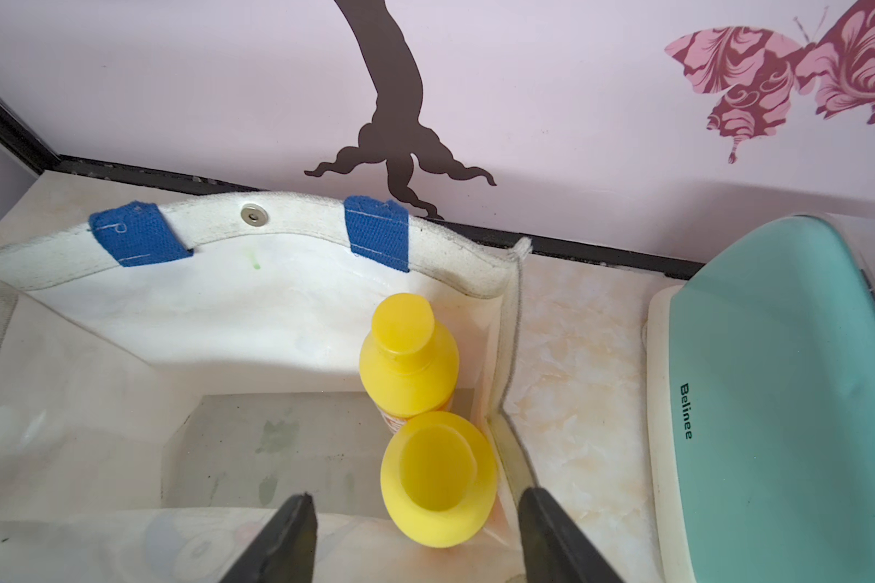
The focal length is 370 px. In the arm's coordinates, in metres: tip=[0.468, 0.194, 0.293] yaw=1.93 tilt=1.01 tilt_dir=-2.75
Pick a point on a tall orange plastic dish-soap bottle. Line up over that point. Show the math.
Tall orange plastic dish-soap bottle: pixel (410, 354)
Going straight down, the gripper lands at: (427, 525)
Gap right in the picture ~ -0.007 m
Gap up in the picture ~ 0.059 m
Picture right, in the arm's axes = (cos(yaw), sin(yaw)) = (cos(1.93), sin(1.93)) = (-0.352, 0.936)
Picture up, in the arm's axes = (-sin(yaw), cos(yaw)) = (-0.936, -0.352)
Move = gap right * picture right + gap up * picture up = -0.007 * (-0.352, 0.936) + 0.059 * (-0.936, -0.352) = (-0.053, -0.027) m
Goal = tip + move = (0.468, 0.194) + (-0.053, -0.027) = (0.415, 0.167) m
Length of the move = sqrt((-0.053)**2 + (-0.027)**2) = 0.059 m
Lined up before moving (within 0.02 m)? 0.059 >= 0.02, so no
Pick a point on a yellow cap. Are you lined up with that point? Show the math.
Yellow cap: pixel (439, 463)
Going straight down, the gripper lands at: (427, 525)
Gap right in the picture ~ 0.006 m
Gap up in the picture ~ 0.020 m
Picture right, in the arm's axes = (cos(yaw), sin(yaw)) = (cos(1.93), sin(1.93)) = (-0.352, 0.936)
Picture up, in the arm's axes = (-sin(yaw), cos(yaw)) = (-0.936, -0.352)
Move = gap right * picture right + gap up * picture up = 0.006 * (-0.352, 0.936) + 0.020 * (-0.936, -0.352) = (-0.021, -0.001) m
Goal = tip + move = (0.468, 0.194) + (-0.021, -0.001) = (0.447, 0.193) m
Length of the move = sqrt((-0.021)**2 + (-0.001)**2) = 0.021 m
Lined up (within 0.02 m)? 0.021 >= 0.02, so no
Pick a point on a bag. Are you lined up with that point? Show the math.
Bag: pixel (130, 397)
Going straight down, the gripper lands at: (427, 525)
Gap right in the picture ~ -0.235 m
Gap up in the picture ~ 0.083 m
Picture right, in the arm's axes = (cos(yaw), sin(yaw)) = (cos(1.93), sin(1.93)) = (-0.352, 0.936)
Picture up, in the arm's axes = (-sin(yaw), cos(yaw)) = (-0.936, -0.352)
Move = gap right * picture right + gap up * picture up = -0.235 * (-0.352, 0.936) + 0.083 * (-0.936, -0.352) = (0.005, -0.249) m
Goal = tip + move = (0.468, 0.194) + (0.005, -0.249) = (0.473, -0.055) m
Length of the move = sqrt(0.005**2 + (-0.249)**2) = 0.249 m
Lined up (within 0.02 m)? 0.249 >= 0.02, so no
